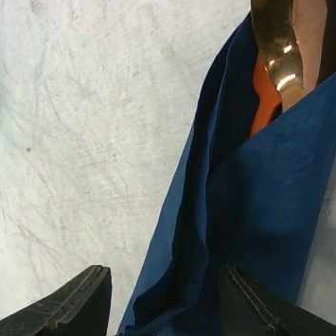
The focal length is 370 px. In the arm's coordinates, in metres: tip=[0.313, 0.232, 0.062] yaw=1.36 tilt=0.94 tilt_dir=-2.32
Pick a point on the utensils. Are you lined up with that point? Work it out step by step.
Utensils: at (286, 72)
Where the gripper would land if it went straight down: (188, 255)
Gap right in the image ≈ 0.016 m
Gap up in the image ≈ 0.073 m
Image right, in the arm's axes = (cos(yaw), sin(yaw)) = (cos(1.36), sin(1.36)) = (0.209, 0.978)
Image up, in the arm's axes = (-sin(yaw), cos(yaw)) = (-0.978, 0.209)
Move = gap right · image right + gap up · image up = 0.016 · (0.209, 0.978) + 0.073 · (-0.978, 0.209) = (-0.068, 0.031) m
New position = tip + move = (0.313, 0.232) + (-0.068, 0.031) = (0.245, 0.263) m
Distance to move = √((-0.068)² + 0.031²) = 0.075 m
Lined up (within 0.02 m)? 0.075 ≥ 0.02, so no
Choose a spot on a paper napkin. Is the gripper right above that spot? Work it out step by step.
Paper napkin: at (267, 214)
Where the gripper would land if it went straight down: (188, 255)
Gap right in the image ≈ 0.018 m
Gap up in the image ≈ 0.017 m
Image right, in the arm's axes = (cos(yaw), sin(yaw)) = (cos(1.36), sin(1.36)) = (0.209, 0.978)
Image up, in the arm's axes = (-sin(yaw), cos(yaw)) = (-0.978, 0.209)
Move = gap right · image right + gap up · image up = 0.018 · (0.209, 0.978) + 0.017 · (-0.978, 0.209) = (-0.013, 0.021) m
New position = tip + move = (0.313, 0.232) + (-0.013, 0.021) = (0.300, 0.253) m
Distance to move = √((-0.013)² + 0.021²) = 0.025 m
Lined up (within 0.02 m)? 0.025 ≥ 0.02, so no
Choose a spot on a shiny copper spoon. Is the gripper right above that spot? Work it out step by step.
Shiny copper spoon: at (305, 34)
Where the gripper would land if it went straight down: (188, 255)
Gap right in the image ≈ 0.023 m
Gap up in the image ≈ 0.085 m
Image right, in the arm's axes = (cos(yaw), sin(yaw)) = (cos(1.36), sin(1.36)) = (0.209, 0.978)
Image up, in the arm's axes = (-sin(yaw), cos(yaw)) = (-0.978, 0.209)
Move = gap right · image right + gap up · image up = 0.023 · (0.209, 0.978) + 0.085 · (-0.978, 0.209) = (-0.078, 0.040) m
New position = tip + move = (0.313, 0.232) + (-0.078, 0.040) = (0.235, 0.272) m
Distance to move = √((-0.078)² + 0.040²) = 0.088 m
Lined up (within 0.02 m)? 0.088 ≥ 0.02, so no
